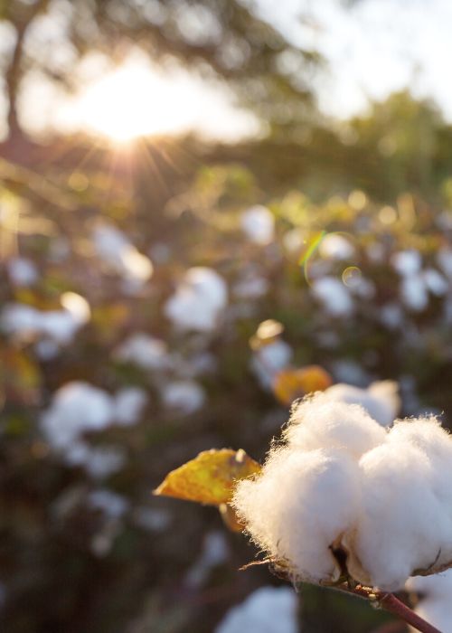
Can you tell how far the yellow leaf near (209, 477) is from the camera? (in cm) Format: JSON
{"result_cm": 40.4}
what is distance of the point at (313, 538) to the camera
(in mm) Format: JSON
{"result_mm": 336}
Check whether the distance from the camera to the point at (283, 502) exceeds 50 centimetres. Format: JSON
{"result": false}
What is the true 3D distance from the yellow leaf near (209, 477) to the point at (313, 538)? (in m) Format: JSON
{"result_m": 0.077}
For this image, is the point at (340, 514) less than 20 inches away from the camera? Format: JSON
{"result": true}
